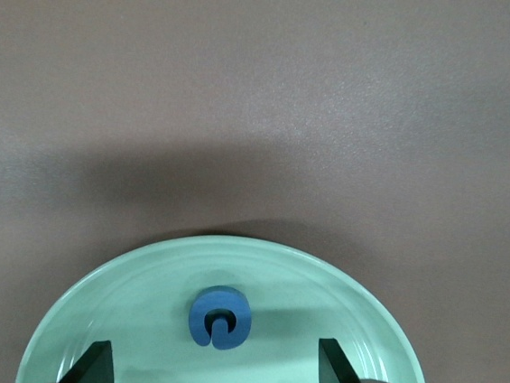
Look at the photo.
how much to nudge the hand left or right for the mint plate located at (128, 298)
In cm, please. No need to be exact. left by 4 centimetres
